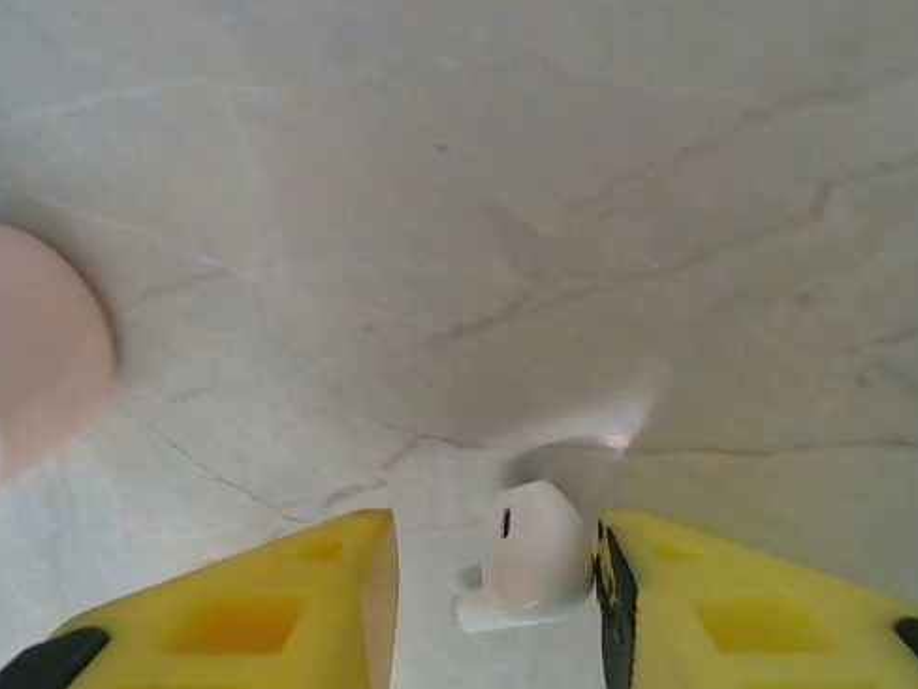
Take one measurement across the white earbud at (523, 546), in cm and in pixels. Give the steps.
Physical size ≈ 2.0 cm
Edge pixels: (523, 484), (523, 625)
Size in pixels = 625 - 484 = 141 px
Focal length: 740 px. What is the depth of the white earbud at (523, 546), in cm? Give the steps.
Distance from the camera = focal length · physical size / size in pixels = 740 · 2.0 / 141 = 10.5 cm
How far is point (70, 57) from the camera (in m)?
0.099
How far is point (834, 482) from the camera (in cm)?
8.2
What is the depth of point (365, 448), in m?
0.109
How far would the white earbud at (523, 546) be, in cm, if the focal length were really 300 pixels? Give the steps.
Distance from the camera = focal length · physical size / size in pixels = 300 · 2.0 / 141 = 4.3 cm
